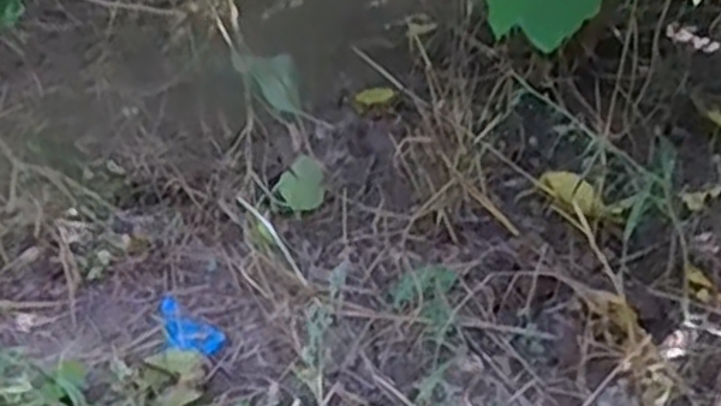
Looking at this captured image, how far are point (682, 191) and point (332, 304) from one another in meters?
0.61

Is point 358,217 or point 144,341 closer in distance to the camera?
point 144,341

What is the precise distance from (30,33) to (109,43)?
0.970 feet

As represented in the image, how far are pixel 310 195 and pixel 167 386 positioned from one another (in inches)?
15.03

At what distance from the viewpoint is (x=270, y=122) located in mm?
1332

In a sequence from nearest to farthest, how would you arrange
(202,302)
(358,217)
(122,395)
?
(122,395)
(202,302)
(358,217)

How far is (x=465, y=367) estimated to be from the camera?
120.1 cm

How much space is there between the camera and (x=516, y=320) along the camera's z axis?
1.24 m

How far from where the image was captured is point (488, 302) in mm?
1251

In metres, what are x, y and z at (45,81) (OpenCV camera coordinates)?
(-0.714, -0.276, 2.072)

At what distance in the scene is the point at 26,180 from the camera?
5.150ft

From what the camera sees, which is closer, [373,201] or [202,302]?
[202,302]

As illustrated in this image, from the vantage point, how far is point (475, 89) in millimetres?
1560

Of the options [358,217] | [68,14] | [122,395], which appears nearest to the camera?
[122,395]

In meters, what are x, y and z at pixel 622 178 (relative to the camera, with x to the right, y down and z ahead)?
(0.425, -0.039, 1.478)

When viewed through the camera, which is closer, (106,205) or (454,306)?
(454,306)

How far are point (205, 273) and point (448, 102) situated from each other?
0.51 meters

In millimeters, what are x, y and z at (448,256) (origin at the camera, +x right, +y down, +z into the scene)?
(136, 83, 1399)

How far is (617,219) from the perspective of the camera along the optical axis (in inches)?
55.01

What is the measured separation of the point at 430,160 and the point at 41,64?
104.5 cm

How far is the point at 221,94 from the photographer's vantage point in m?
1.69

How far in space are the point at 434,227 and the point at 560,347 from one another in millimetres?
302

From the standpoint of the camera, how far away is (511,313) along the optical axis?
124.6 centimetres
